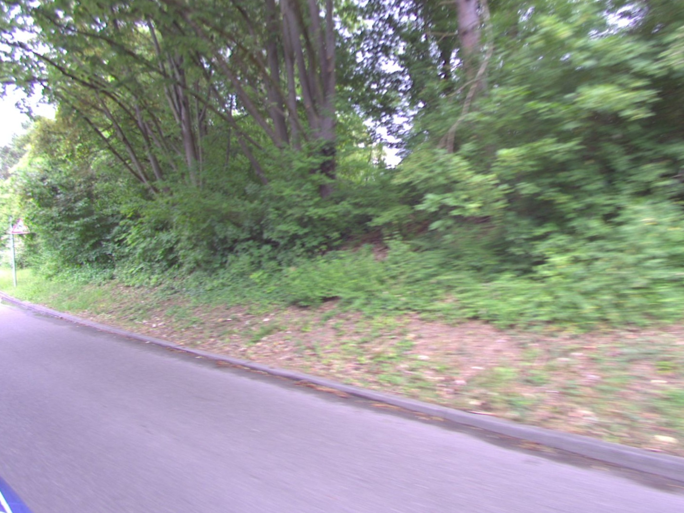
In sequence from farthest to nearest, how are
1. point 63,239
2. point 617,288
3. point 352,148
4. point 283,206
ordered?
point 63,239
point 283,206
point 352,148
point 617,288

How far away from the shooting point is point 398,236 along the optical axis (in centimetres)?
896

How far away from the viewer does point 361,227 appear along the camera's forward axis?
416 inches

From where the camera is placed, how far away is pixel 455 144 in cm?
649

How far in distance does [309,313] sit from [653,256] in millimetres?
4766

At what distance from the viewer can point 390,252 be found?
8632 millimetres

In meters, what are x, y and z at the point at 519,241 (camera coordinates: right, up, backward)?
(2.50, 0.20, -6.57)

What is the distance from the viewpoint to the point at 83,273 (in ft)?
58.4

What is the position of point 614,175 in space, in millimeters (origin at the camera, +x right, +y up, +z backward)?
(3462, 1000, -5859)

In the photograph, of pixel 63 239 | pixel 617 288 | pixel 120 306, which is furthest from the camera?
pixel 63 239

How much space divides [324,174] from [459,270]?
4.84 m

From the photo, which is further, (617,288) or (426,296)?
(426,296)

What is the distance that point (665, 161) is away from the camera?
5.71 meters

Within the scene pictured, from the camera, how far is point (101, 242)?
17280 millimetres

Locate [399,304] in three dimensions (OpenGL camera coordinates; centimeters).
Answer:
(80, -64, -653)

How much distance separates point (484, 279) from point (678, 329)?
2.28 metres

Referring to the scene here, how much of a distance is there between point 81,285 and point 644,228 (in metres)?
17.1

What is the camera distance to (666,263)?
173 inches

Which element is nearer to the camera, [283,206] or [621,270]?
[621,270]

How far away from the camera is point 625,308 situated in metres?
4.52

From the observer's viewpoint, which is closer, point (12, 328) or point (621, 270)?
point (621, 270)

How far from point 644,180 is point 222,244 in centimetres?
856

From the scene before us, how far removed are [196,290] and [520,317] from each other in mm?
7932
